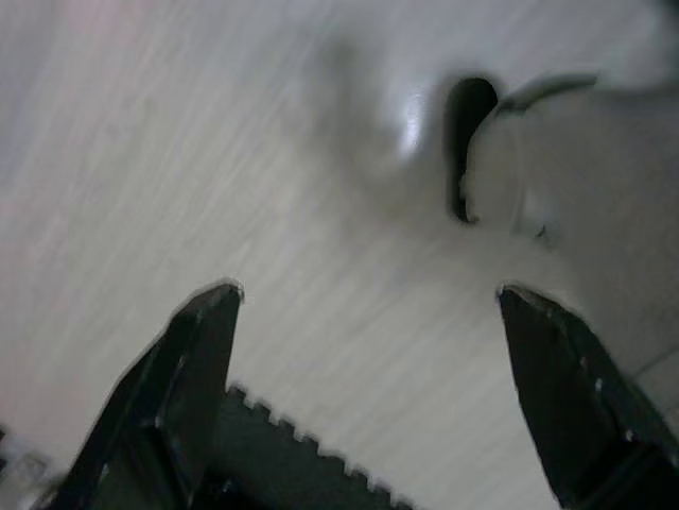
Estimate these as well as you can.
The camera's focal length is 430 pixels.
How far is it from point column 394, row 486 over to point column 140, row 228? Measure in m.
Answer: 0.635 m.
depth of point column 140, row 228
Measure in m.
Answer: 0.702 m.
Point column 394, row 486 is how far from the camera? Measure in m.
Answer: 0.783 m.
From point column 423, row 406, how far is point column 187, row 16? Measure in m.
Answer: 0.695 m.
